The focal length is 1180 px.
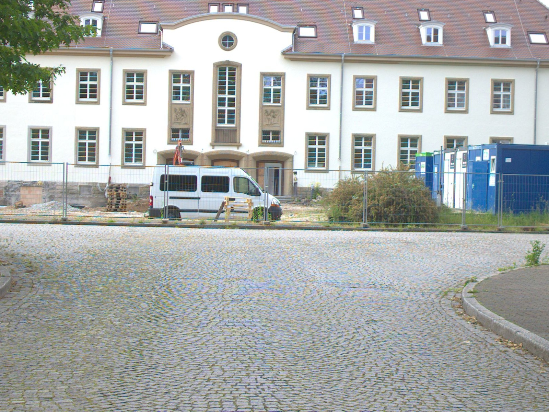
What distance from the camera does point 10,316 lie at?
13.4 metres

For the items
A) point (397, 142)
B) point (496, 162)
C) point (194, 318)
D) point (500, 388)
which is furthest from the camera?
point (397, 142)

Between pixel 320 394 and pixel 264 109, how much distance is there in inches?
2638

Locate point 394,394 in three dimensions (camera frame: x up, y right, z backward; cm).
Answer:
(-138, 88, -868)

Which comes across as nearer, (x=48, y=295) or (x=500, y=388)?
(x=500, y=388)

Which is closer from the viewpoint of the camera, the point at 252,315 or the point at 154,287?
the point at 252,315

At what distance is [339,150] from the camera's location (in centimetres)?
7530

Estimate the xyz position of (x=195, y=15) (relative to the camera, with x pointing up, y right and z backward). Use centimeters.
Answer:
(1201, -501, -7464)

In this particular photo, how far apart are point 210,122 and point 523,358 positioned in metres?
64.4

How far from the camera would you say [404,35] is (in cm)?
7651

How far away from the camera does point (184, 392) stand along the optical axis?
8.44 metres

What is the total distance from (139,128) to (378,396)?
67364 mm

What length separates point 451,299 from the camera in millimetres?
16663

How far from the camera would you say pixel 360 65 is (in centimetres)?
7526

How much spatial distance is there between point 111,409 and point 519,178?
126 ft

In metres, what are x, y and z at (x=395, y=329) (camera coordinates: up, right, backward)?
(-1.32, 1.31, -12.71)

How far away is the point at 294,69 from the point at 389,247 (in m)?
47.6

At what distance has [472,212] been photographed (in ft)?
145

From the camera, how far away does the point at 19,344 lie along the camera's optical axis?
36.7ft

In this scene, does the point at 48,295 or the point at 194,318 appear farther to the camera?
the point at 48,295

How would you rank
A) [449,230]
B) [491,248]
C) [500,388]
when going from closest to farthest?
1. [500,388]
2. [491,248]
3. [449,230]

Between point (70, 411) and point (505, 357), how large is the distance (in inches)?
194

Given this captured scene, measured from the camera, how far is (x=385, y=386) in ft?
29.4
